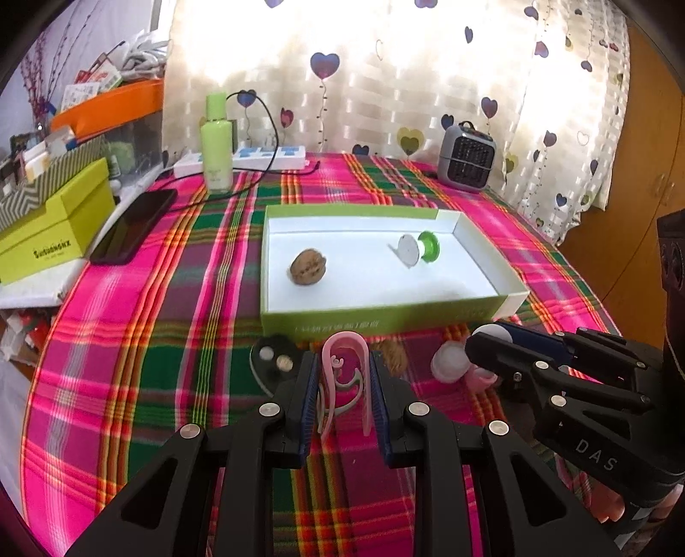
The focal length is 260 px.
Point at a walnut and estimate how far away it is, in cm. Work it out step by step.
Location: (308, 266)
Opposite edges: (296, 284), (320, 252)
Apparent size = sqrt((320 - 296)^2 + (284 - 252)^2) = 40 px
Physical size: about 3.4 cm
Distance from the camera = focal length * physical size / apparent size = 260 * 3.4 / 40 = 22.1 cm
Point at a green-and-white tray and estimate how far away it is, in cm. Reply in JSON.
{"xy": [385, 321], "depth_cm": 18.9}
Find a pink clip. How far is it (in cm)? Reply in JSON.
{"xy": [327, 367], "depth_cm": 11.2}
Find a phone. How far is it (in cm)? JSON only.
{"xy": [133, 225], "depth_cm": 25.3}
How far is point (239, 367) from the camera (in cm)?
16.7
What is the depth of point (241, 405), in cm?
14.9
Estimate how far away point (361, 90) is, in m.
0.456
